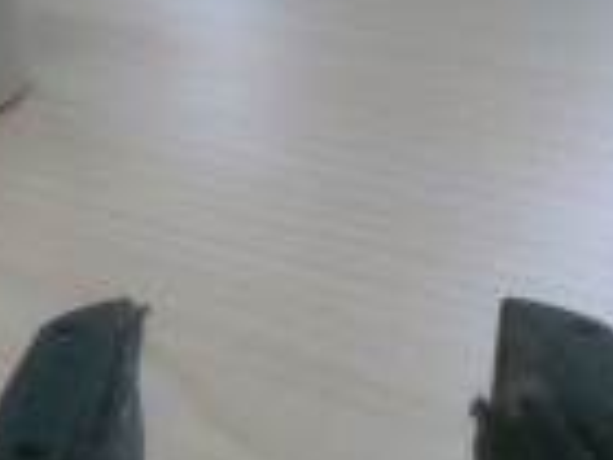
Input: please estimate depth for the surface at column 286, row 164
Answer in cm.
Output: 31.3 cm
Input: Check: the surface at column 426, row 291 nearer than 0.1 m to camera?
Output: nope
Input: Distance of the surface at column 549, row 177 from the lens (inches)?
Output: 12.1 in
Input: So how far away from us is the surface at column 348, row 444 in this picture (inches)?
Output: 7.9 in
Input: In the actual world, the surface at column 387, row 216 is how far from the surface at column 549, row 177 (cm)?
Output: 5.7 cm
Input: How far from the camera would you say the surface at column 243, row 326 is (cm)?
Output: 23.7 cm
